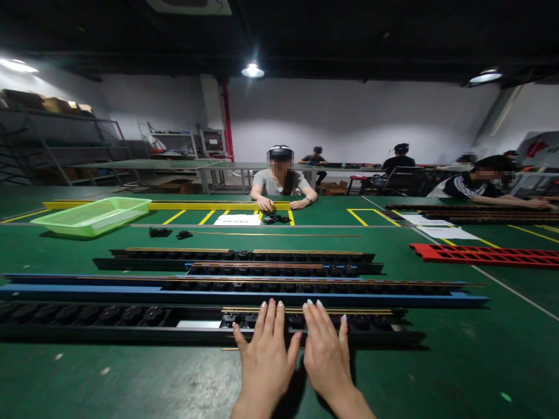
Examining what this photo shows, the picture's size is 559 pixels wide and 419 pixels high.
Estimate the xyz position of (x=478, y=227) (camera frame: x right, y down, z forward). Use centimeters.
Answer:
(107.8, 13.2, 95.5)

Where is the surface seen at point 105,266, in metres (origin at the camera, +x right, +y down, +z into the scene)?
(-0.561, 0.244, 0.605)

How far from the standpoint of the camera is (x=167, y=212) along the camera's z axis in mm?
1148

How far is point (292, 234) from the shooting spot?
809 millimetres

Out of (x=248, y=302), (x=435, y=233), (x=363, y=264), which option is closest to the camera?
(x=248, y=302)

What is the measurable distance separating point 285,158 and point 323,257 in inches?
40.42

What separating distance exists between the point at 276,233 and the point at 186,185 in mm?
3835

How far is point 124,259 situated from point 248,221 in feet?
1.707

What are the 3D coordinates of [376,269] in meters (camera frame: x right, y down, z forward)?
(0.300, 0.245, 0.556)

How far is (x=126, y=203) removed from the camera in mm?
1147

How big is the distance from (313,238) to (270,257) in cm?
26.5

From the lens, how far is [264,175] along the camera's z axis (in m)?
1.485

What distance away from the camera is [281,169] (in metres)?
1.374

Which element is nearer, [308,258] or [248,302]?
[248,302]

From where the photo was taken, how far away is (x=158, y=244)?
0.760 metres

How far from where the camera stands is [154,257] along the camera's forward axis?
590 millimetres

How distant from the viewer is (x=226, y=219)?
98.4 centimetres

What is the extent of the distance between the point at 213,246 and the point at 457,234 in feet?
3.780

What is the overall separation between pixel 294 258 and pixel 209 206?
733mm

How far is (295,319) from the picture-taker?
1.176ft

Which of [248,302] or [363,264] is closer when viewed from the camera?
[248,302]

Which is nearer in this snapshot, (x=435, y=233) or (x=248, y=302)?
(x=248, y=302)

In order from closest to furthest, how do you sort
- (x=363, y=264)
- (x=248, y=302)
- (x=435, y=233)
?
(x=248, y=302), (x=363, y=264), (x=435, y=233)
